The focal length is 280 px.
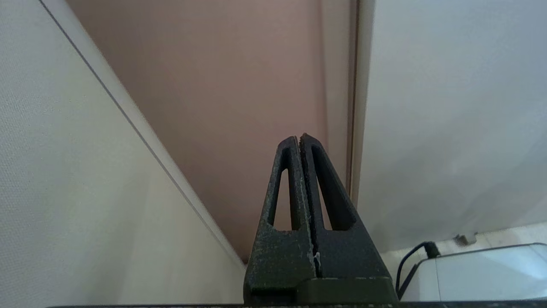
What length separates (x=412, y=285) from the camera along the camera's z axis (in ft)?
1.720

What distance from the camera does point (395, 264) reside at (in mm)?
779

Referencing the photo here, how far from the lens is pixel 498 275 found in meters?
0.442

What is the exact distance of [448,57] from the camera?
1.195 ft

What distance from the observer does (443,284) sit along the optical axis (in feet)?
1.559

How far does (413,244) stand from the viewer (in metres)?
0.765

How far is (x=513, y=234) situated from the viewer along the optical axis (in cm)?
72.4

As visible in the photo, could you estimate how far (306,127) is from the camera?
19.26 inches

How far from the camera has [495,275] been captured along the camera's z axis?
44.2 cm
